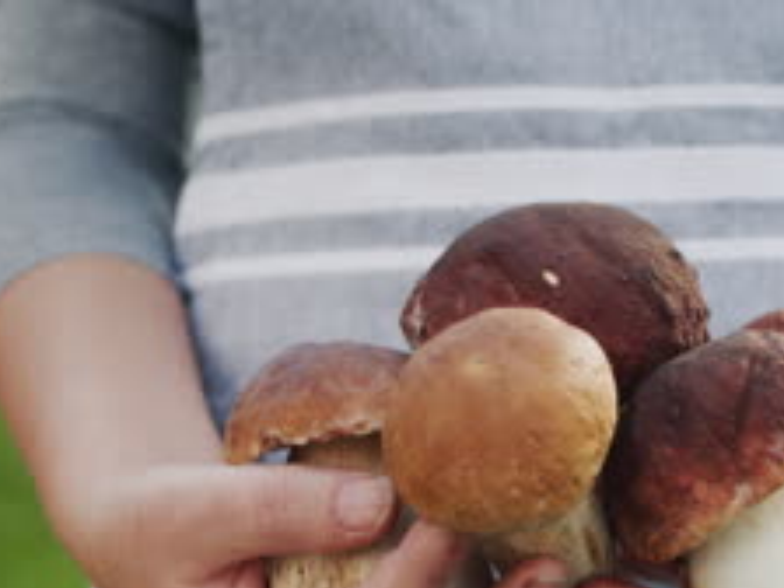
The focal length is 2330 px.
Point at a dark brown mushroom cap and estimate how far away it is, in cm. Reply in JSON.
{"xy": [572, 281], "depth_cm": 72.4}
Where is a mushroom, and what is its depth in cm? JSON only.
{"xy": [750, 488], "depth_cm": 71.9}
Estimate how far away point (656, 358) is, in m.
0.74
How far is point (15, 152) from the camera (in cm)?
88.3
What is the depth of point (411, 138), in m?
0.82
